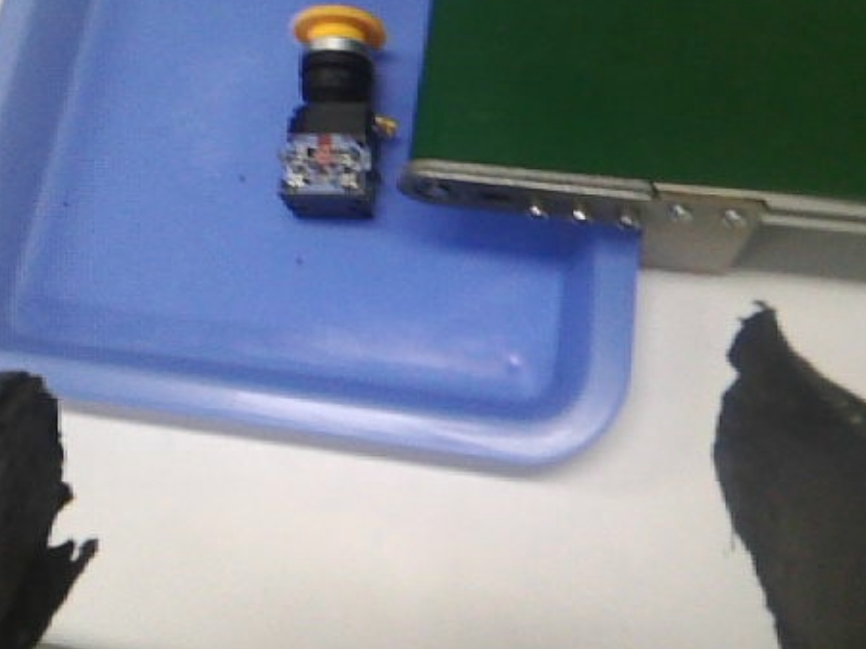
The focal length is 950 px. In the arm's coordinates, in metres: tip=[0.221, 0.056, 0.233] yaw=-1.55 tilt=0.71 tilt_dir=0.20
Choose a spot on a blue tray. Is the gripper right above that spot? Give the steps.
Blue tray: at (120, 255)
Spot straight below the gripper: (458, 525)
Gap right in the picture ~ -0.136 m
Gap up in the picture ~ 0.100 m
Picture right, in the arm's axes = (cos(yaw), sin(yaw)) = (cos(-1.55), sin(-1.55)) = (0.021, -1.000)
Picture up, in the arm's axes = (-sin(yaw), cos(yaw)) = (1.000, 0.021)
Move = gap right * picture right + gap up * picture up = -0.136 * (0.021, -1.000) + 0.100 * (1.000, 0.021) = (0.097, 0.138) m
New position = tip + move = (0.221, 0.056) + (0.097, 0.138) = (0.318, 0.194) m
Length of the move = sqrt(0.097**2 + 0.138**2) = 0.169 m
Lined up (within 0.02 m)? 0.169 >= 0.02, so no
